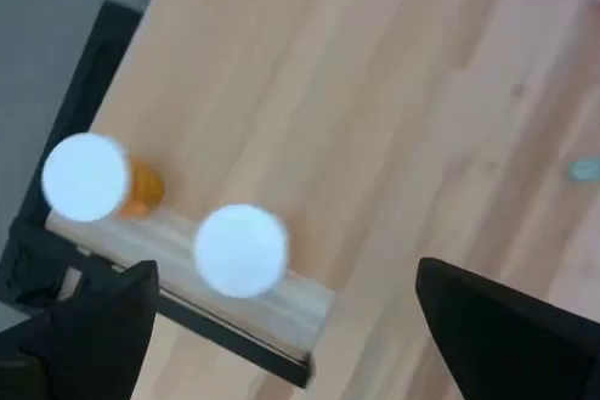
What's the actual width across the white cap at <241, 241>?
0.045 m
